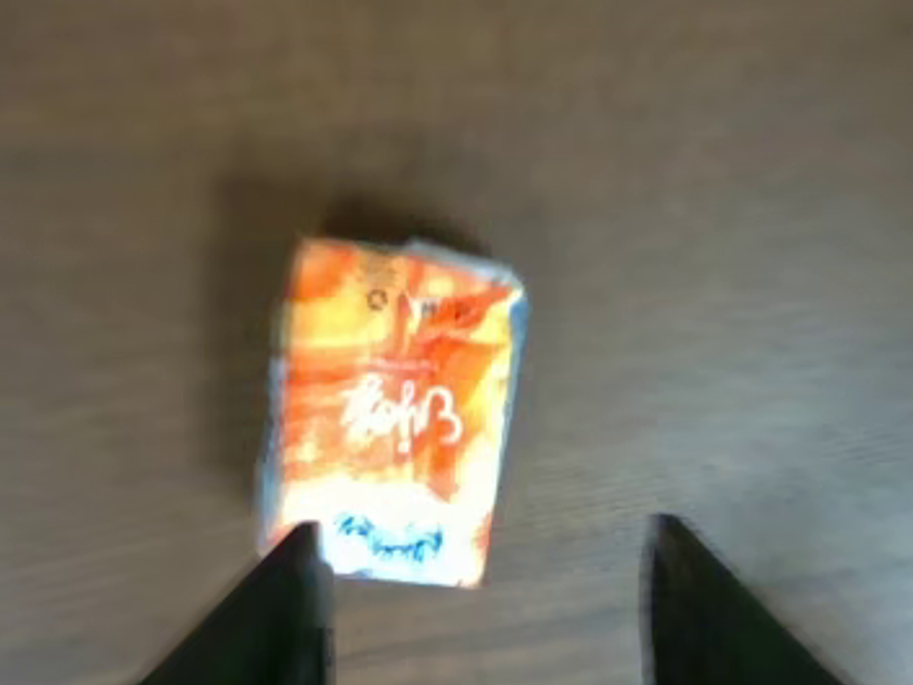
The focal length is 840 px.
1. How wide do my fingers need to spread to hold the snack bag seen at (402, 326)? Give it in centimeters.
roughly 5.3 cm
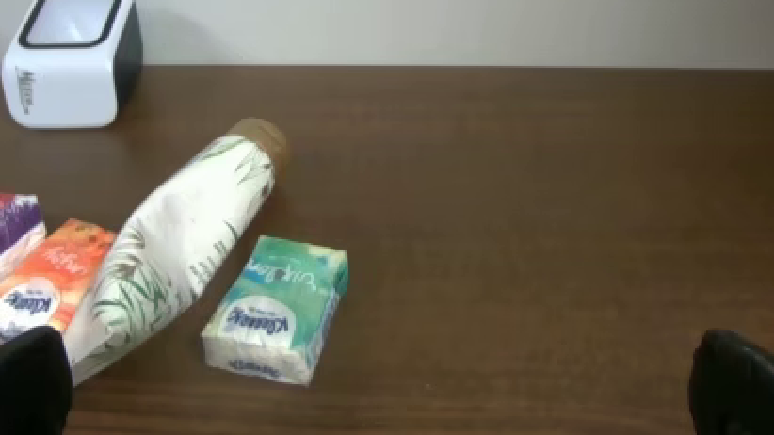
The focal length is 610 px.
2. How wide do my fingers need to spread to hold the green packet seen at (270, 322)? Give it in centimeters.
roughly 5.3 cm
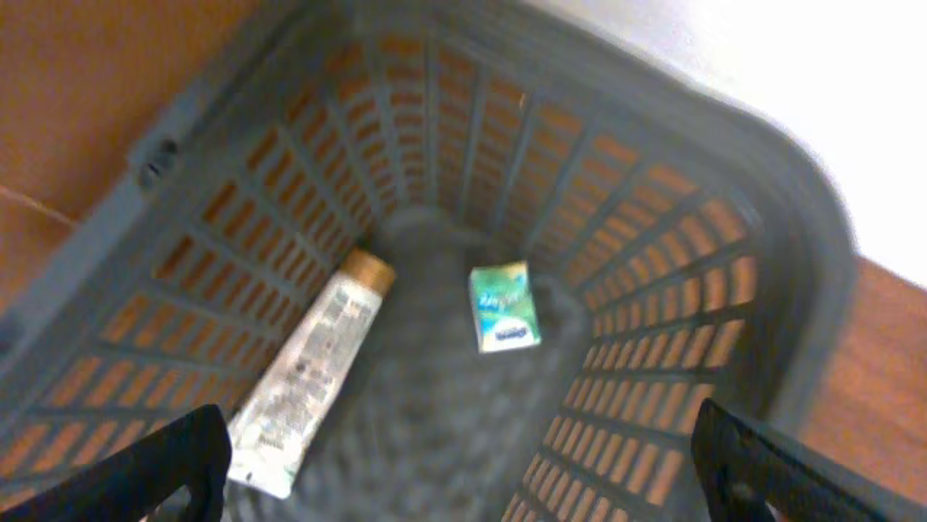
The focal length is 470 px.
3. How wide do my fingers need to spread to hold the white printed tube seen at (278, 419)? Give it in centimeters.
roughly 5.9 cm
